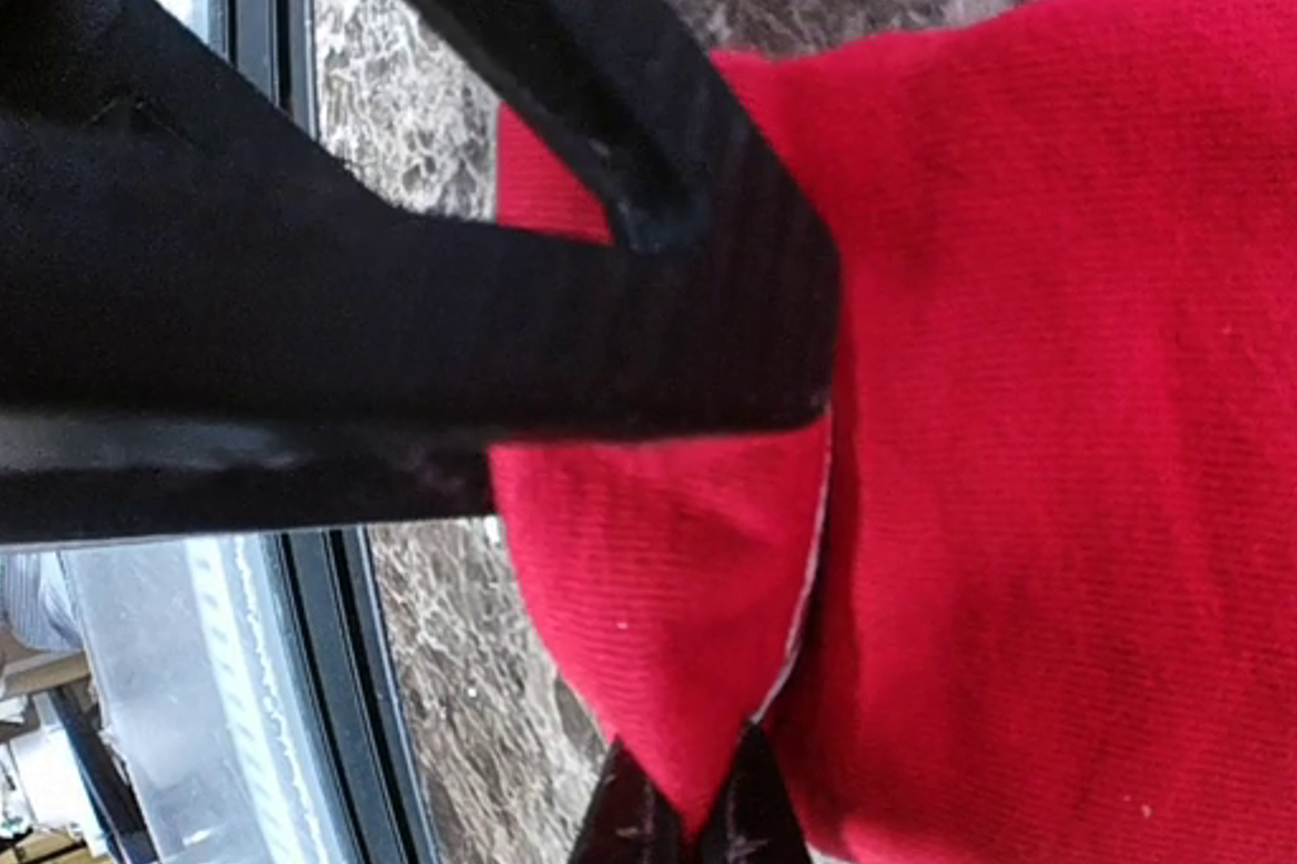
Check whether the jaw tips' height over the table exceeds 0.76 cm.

Yes.

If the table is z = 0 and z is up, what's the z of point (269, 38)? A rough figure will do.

0 cm.

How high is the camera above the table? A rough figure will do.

7 cm.

